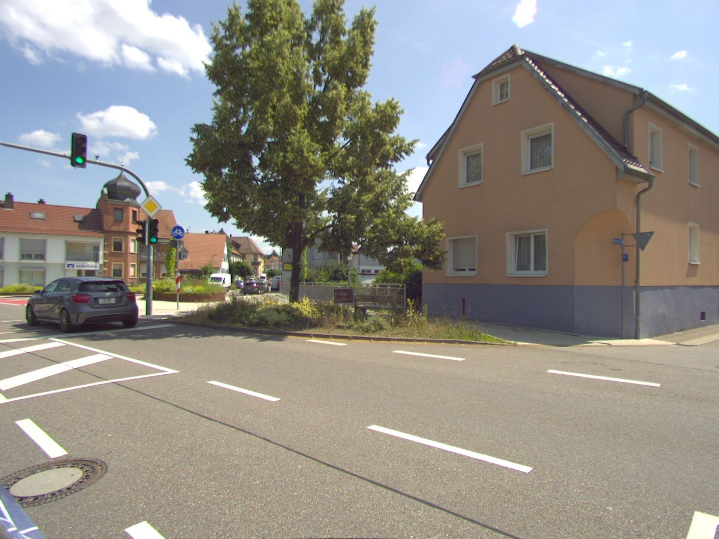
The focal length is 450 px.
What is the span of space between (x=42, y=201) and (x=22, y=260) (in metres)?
9.11

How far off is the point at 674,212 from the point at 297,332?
13196 mm

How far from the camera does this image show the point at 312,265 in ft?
196

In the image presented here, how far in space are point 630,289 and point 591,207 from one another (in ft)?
8.66

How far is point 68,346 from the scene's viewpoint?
9.24 metres

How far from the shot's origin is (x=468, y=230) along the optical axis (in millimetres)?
16681

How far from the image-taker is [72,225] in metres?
47.9

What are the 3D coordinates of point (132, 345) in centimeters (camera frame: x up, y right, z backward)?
(-159, -485, -945)

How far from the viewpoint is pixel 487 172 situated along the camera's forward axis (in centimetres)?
1604

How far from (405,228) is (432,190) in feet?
18.7

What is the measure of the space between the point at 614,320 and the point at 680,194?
570 centimetres

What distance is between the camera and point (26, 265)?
4465cm

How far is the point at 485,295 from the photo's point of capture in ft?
52.5

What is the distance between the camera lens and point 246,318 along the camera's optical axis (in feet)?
41.7

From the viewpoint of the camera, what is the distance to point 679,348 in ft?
37.7

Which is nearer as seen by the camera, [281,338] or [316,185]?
[281,338]

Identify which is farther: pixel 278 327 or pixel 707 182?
pixel 707 182

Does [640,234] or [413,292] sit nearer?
[640,234]

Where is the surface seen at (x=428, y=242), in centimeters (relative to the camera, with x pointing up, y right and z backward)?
(77, 199, -1308)

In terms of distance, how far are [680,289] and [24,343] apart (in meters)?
19.1

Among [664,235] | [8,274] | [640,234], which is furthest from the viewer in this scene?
[8,274]

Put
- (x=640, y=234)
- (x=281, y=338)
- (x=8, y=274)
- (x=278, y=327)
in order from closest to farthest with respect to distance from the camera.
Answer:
(x=281, y=338), (x=278, y=327), (x=640, y=234), (x=8, y=274)

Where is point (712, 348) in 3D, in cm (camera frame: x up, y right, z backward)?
(-194, 893, -1158)
